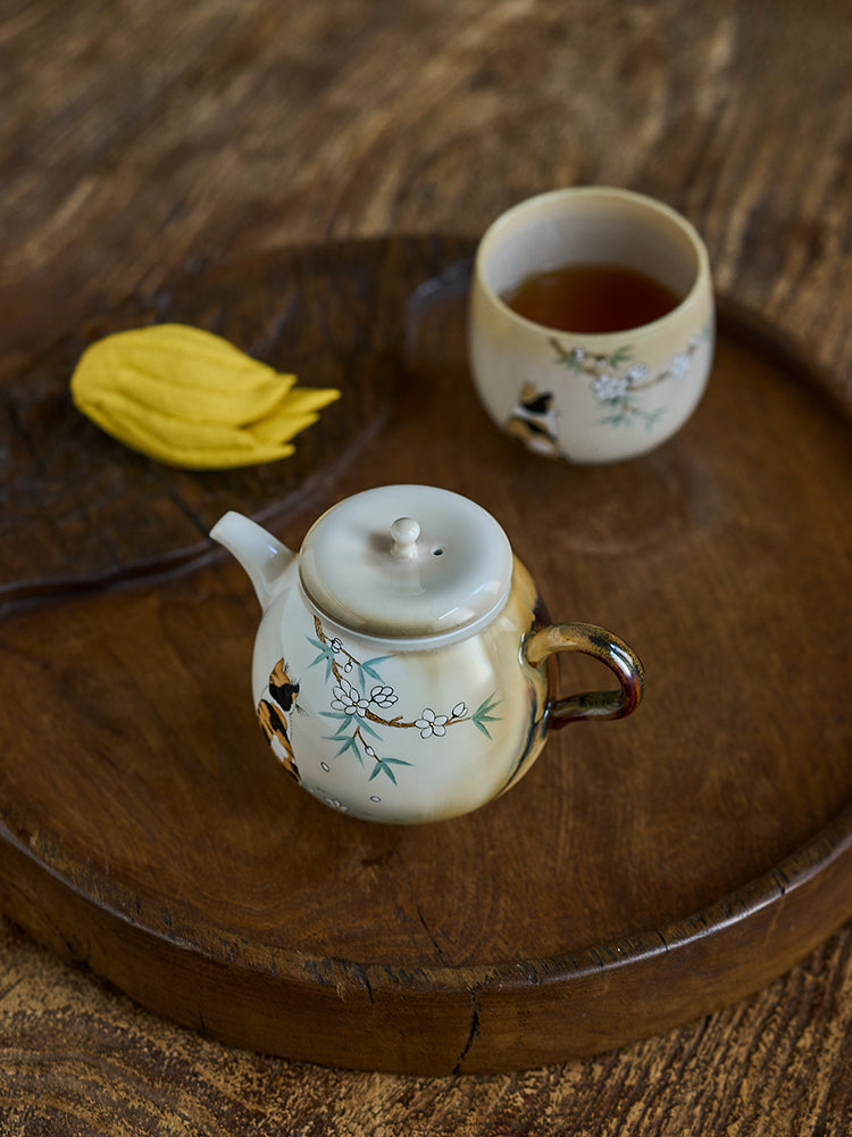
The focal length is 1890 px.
Input: the teapot handle at x=598, y=652 or the yellow flower-shaped object at x=191, y=397 nearer to camera
Tell me briefly.
Output: The teapot handle is nearer.
Input: Let me know the depth of the brown tea in cup at x=591, y=298. Tell me briefly.
Output: I'd estimate 672 millimetres.
Input: Tell me the distance between the camera and the spot at pixel x=466, y=588. Tell me briefly.
Output: Around 508 millimetres.
